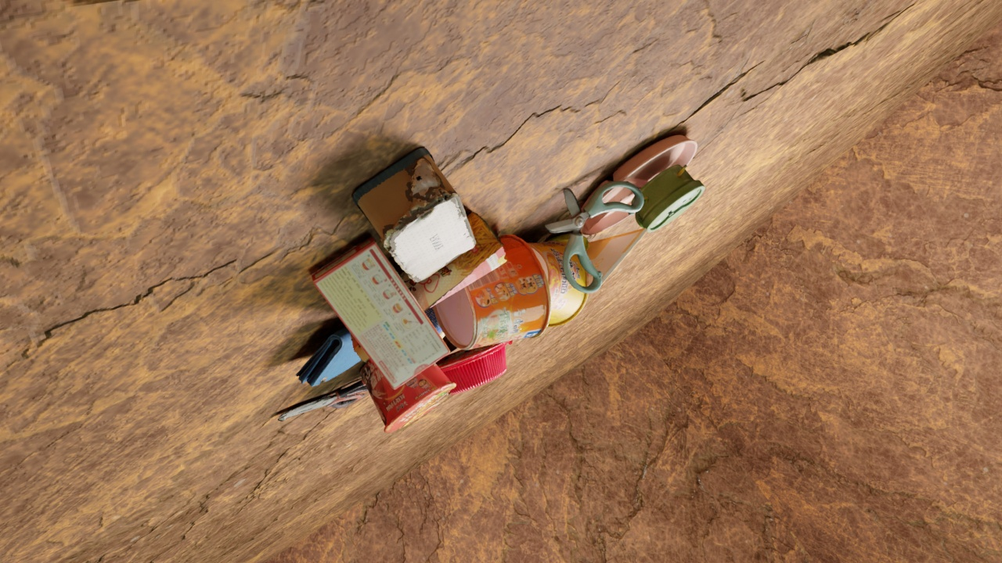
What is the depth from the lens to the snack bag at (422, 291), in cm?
85.8
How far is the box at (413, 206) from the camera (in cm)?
72.8
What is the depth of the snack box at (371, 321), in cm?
77.3
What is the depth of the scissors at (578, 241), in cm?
105.5
